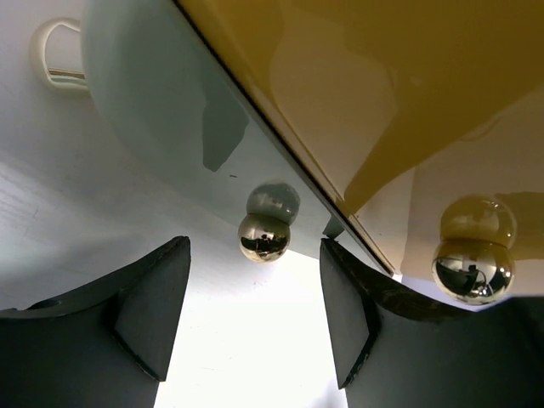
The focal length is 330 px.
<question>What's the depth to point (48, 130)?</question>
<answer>It's about 12.2 centimeters away.</answer>
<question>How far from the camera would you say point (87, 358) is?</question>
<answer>Depth: 6.6 centimeters.</answer>
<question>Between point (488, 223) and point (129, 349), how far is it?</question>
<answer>Estimated: 10.3 centimeters.</answer>
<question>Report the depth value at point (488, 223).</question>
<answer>9.2 centimeters, roughly.</answer>
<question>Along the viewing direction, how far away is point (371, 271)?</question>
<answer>Approximately 10.1 centimeters.</answer>
